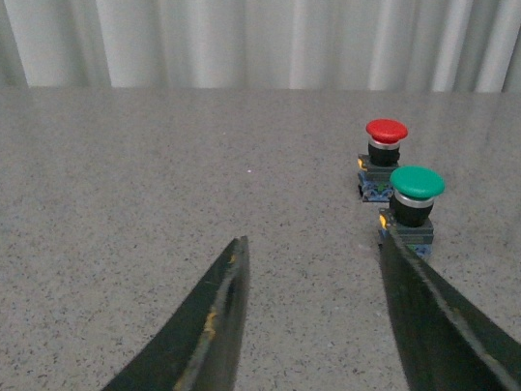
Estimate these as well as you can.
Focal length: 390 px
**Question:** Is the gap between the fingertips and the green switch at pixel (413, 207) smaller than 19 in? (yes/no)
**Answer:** yes

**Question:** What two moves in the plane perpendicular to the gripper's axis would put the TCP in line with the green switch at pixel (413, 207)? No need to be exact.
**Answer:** 4 in to the right, then 4 in down

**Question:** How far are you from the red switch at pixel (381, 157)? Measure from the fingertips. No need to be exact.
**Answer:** 11 in

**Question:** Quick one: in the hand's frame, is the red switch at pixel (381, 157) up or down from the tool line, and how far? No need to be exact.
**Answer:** 4 in down

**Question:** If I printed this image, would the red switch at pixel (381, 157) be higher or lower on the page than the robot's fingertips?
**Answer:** higher

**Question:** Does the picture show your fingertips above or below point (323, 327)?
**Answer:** above

